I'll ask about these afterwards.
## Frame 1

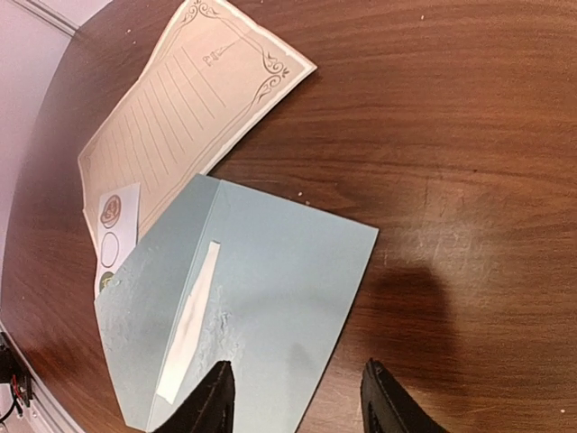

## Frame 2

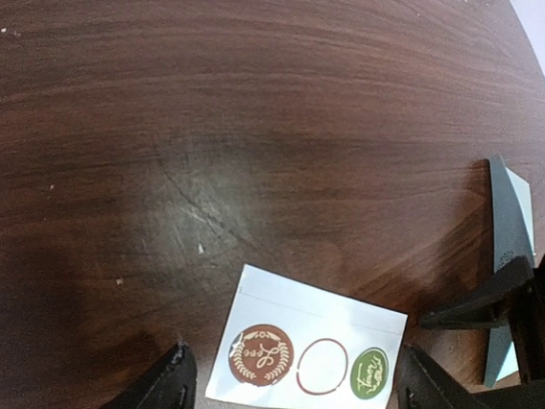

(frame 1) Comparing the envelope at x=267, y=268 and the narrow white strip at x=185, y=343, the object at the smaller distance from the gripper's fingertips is the envelope.
